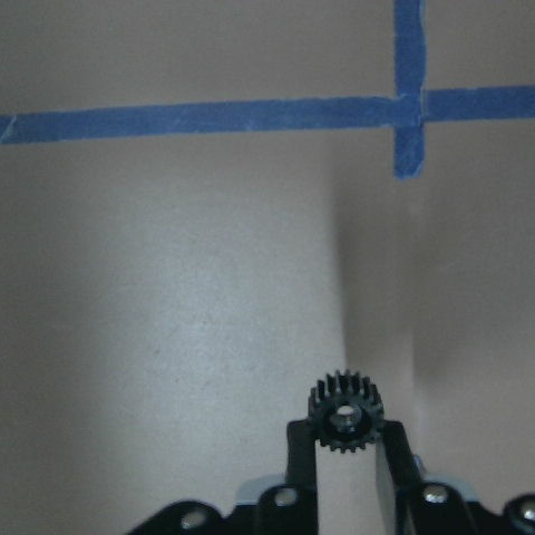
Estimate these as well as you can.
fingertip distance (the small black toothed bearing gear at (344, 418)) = 0.5 in
